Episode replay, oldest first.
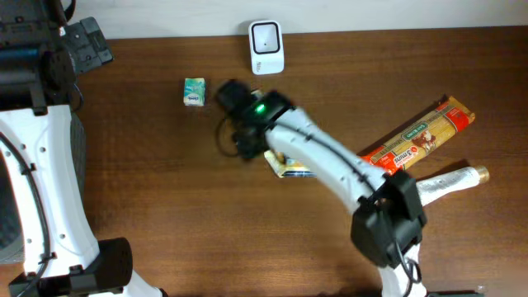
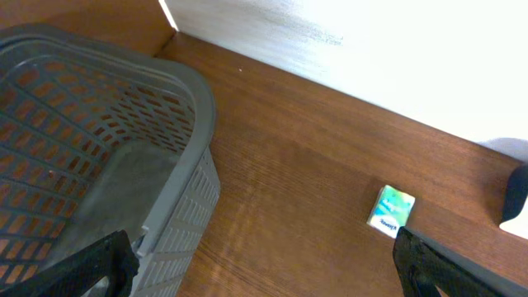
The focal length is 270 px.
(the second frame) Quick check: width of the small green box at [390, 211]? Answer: approx. 2.3 in
